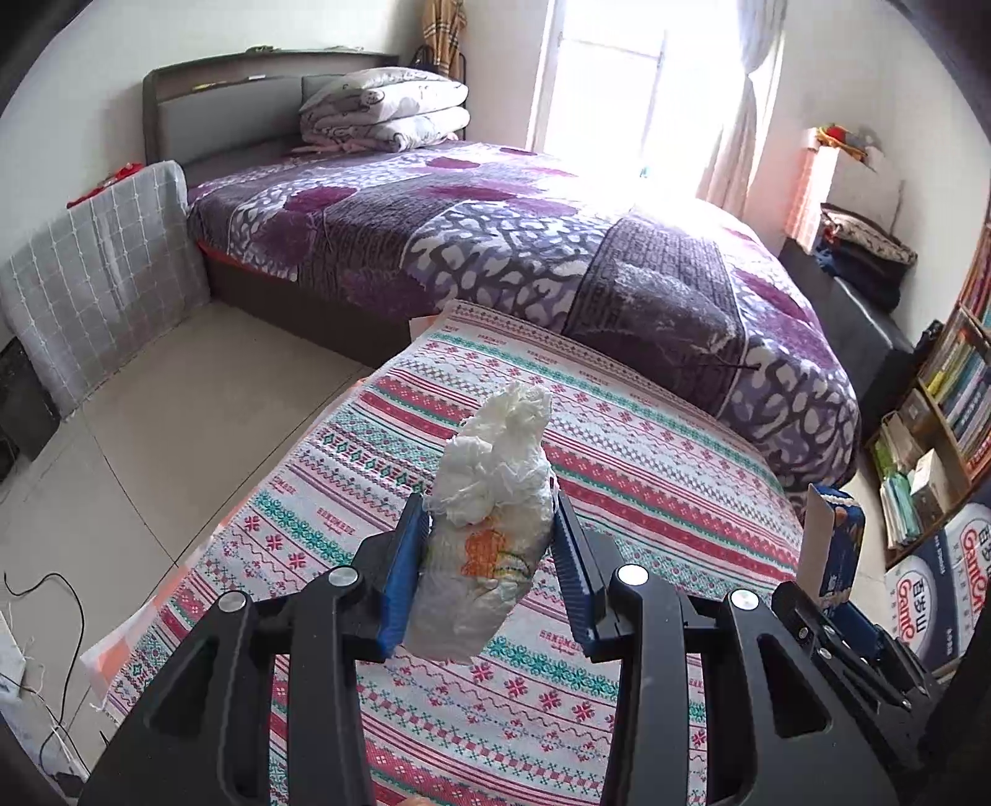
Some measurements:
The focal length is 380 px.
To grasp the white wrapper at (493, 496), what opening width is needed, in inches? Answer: Around 1.4 inches across.
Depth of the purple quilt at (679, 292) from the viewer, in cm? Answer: Roughly 51.5 centimetres from the viewpoint.
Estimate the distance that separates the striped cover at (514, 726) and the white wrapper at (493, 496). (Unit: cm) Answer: Estimated: 22.6 centimetres.
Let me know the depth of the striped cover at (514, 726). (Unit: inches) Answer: It's roughly 8.1 inches from the lens.
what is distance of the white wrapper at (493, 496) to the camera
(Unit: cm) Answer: Looks like 10.8 centimetres.
